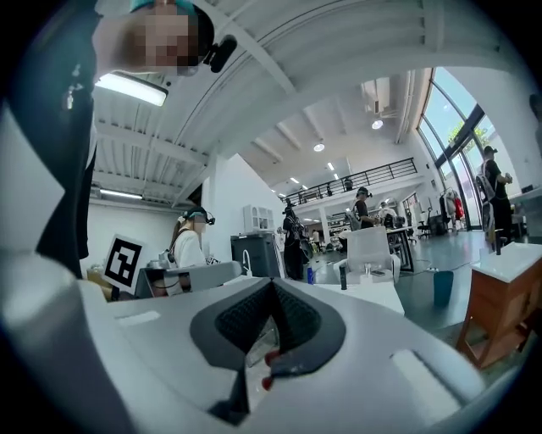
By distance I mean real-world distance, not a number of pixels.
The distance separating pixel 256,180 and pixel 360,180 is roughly 4.88 m.
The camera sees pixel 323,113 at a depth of 4.45 m.
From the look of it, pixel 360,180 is 5.30 m from the camera.
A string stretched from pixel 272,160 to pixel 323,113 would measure 4.04 m.
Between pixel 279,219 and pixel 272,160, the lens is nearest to pixel 279,219.
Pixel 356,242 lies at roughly 1.28 m from the camera.
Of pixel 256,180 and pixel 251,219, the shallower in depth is pixel 251,219.
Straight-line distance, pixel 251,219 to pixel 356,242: 2.41 m.
